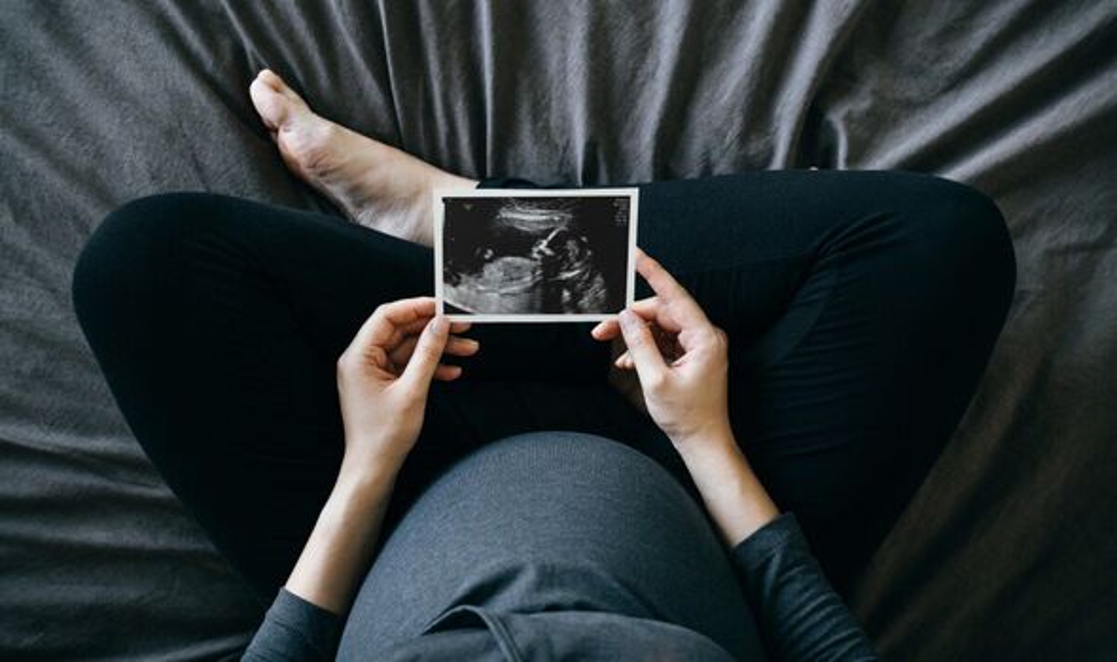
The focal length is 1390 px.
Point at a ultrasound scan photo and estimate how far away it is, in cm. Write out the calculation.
Location: (536, 254)
Edge pixels: (438, 260), (633, 248)
Size in pixels = sqrt((633 - 438)^2 + (260 - 248)^2) = 195 px
Actual size ≈ 14.1 cm
Depth = focal length * actual size / size in pixels = 1390 * 14.1 / 195 = 100.5 cm
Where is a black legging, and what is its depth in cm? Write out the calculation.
Location: (748, 246)
Edge pixels: (105, 367), (998, 330)
Size in pixels = sqrt((998 - 105)^2 + (367 - 330)^2) = 894 px
Actual size ≈ 64.5 cm
Depth = focal length * actual size / size in pixels = 1390 * 64.5 / 894 = 100.3 cm
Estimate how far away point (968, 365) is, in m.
1.004
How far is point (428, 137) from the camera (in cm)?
115.1
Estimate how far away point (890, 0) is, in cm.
112.7
